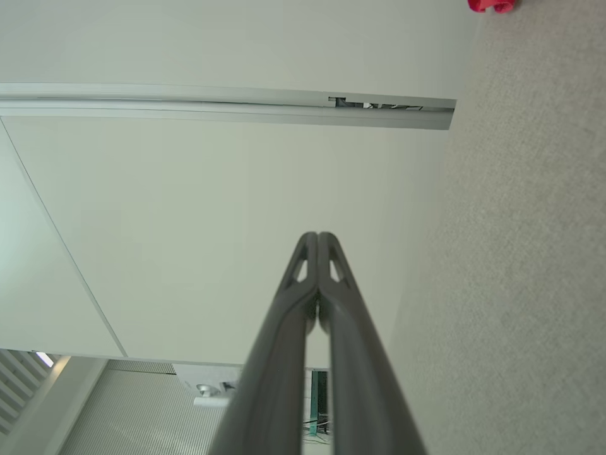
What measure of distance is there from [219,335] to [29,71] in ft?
2.931

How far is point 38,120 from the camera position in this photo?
2.238ft

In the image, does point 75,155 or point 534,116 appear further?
point 75,155

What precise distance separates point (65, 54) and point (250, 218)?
487mm

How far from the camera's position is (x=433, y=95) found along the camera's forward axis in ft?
1.921

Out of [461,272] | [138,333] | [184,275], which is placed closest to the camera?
[461,272]

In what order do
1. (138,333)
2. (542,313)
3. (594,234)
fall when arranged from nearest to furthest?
(594,234) → (542,313) → (138,333)

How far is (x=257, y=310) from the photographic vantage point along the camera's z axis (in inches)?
40.16

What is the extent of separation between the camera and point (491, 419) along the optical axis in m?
0.221

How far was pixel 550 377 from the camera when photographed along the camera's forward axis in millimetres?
165

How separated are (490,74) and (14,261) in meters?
1.279

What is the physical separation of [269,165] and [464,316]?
1.756ft

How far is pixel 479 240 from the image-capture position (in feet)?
0.811

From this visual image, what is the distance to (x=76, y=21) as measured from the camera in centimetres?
55.2

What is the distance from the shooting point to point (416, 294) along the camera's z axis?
41.8 cm

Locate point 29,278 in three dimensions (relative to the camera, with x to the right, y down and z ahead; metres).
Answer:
(-0.869, 0.161, 1.002)

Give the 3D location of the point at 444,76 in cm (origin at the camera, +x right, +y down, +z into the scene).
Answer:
(26.8, -28.7, 56.4)

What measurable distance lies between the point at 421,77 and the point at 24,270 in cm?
123.5

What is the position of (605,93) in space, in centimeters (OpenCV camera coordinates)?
(14.7, -6.5, 13.5)

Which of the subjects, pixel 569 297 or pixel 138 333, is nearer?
pixel 569 297

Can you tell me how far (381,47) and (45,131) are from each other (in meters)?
0.738

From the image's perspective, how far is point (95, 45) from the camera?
1.895 ft

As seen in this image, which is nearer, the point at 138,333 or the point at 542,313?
the point at 542,313
